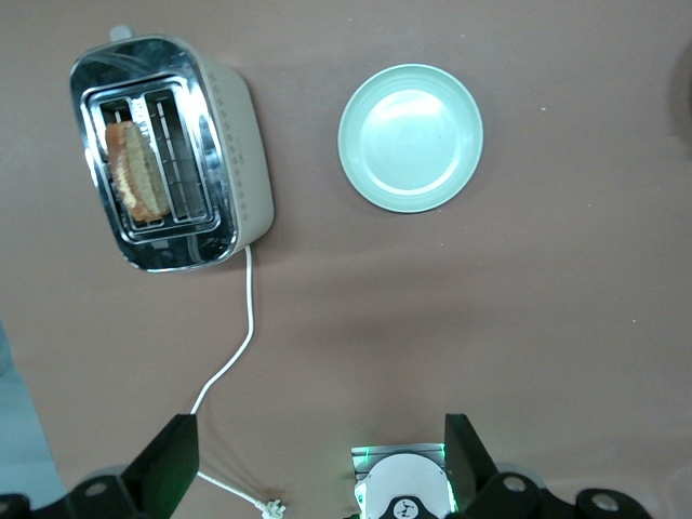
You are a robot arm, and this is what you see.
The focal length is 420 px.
Right or left — which way should the gripper go to line up with the slice? Left
Does a move to the right take the gripper away from the toaster? Write 1 for yes and 0 for no. 1
Is the gripper's fingertip position past the toaster after moving 20 inches forward? Write 1 for yes and 0 for no. 1
